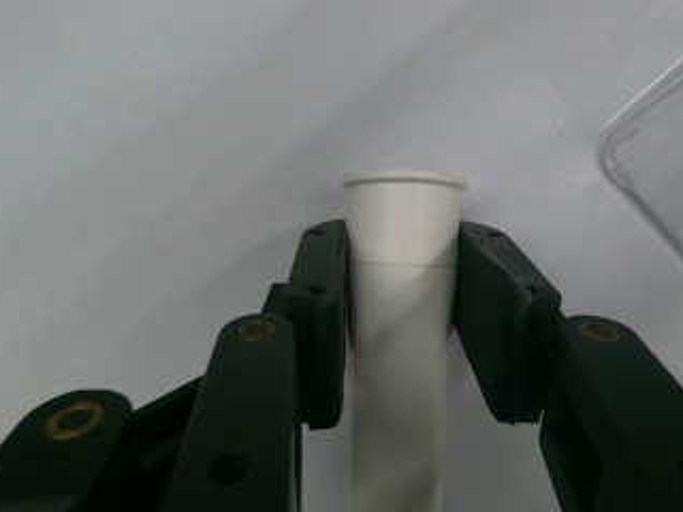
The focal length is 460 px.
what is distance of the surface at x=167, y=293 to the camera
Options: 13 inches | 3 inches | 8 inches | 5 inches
5 inches
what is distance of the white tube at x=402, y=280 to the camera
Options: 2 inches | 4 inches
4 inches
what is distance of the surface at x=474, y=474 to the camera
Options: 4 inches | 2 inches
4 inches
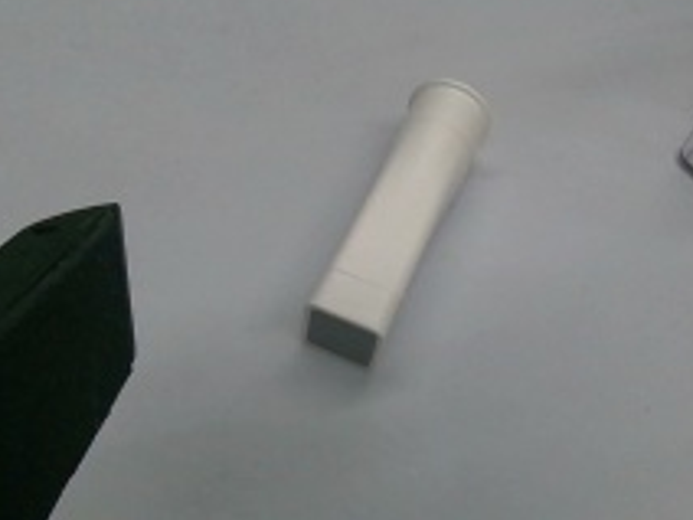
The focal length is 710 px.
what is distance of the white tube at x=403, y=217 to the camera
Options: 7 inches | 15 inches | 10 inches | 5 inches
7 inches
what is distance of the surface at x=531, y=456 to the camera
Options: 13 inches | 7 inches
7 inches
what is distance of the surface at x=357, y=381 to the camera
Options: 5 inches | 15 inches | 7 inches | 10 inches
7 inches
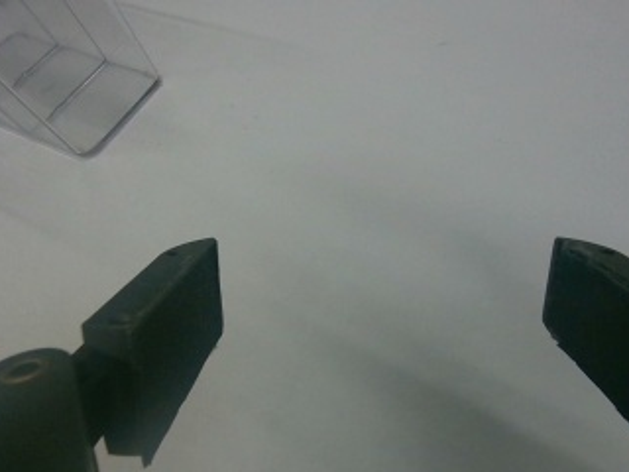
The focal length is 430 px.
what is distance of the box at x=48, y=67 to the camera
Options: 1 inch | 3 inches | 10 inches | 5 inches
10 inches
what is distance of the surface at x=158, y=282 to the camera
3 inches
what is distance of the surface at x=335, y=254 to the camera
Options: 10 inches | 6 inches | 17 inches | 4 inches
6 inches
